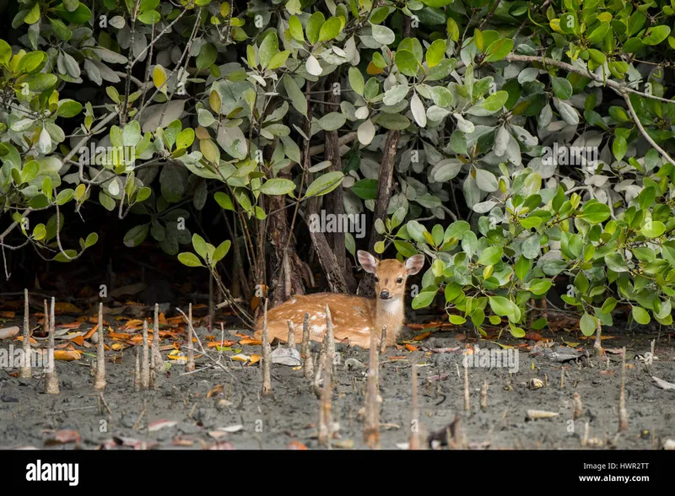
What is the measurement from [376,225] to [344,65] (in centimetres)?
126

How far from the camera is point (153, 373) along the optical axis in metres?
4.77

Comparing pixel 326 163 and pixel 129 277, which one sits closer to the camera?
pixel 326 163

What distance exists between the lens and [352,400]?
179 inches

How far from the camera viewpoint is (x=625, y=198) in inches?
257

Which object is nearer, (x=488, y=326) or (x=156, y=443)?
(x=156, y=443)

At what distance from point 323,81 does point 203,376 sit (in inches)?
106

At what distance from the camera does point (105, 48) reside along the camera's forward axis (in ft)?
20.0

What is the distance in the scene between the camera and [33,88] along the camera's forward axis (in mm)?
5348

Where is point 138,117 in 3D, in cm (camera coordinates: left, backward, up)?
(136, -589, 89)

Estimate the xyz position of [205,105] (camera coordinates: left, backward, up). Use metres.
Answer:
(0.94, -6.14, 1.01)

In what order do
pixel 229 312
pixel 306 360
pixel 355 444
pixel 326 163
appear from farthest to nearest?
pixel 229 312 → pixel 326 163 → pixel 306 360 → pixel 355 444

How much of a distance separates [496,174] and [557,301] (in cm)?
206

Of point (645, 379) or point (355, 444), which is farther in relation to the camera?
point (645, 379)

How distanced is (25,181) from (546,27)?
11.9ft

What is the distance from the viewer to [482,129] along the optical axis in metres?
6.11

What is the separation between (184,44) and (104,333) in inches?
89.2

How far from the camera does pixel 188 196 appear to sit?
7.23m

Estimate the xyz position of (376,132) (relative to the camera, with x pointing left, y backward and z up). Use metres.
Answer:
(-0.33, -7.16, 0.96)

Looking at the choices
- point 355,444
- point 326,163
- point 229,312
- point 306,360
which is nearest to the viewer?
point 355,444

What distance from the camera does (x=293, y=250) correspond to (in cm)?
714

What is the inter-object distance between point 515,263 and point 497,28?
174 centimetres

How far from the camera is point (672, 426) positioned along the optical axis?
4.21m
